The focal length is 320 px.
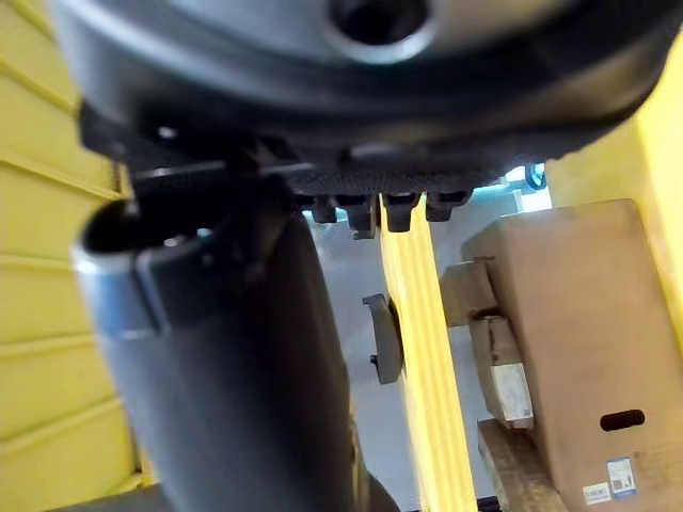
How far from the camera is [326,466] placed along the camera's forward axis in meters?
0.064

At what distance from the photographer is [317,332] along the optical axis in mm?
68

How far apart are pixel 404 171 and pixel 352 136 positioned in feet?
0.057

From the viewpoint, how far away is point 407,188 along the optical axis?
8.5 centimetres

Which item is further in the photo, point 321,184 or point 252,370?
point 321,184

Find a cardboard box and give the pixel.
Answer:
(555,352)

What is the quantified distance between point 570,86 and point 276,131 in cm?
5.1

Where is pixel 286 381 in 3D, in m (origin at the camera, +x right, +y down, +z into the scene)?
(-0.011, 0.021, 0.057)

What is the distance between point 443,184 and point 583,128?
30mm

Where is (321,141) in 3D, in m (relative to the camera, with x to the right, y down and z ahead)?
(-0.005, -0.023, 0.061)

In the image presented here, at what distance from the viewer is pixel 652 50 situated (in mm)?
52

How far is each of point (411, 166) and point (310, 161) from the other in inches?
0.86

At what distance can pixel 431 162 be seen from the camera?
0.224ft

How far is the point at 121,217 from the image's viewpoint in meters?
0.055

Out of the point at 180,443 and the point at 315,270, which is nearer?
the point at 180,443

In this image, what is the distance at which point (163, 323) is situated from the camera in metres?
0.047

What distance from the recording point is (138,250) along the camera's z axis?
4.9 cm
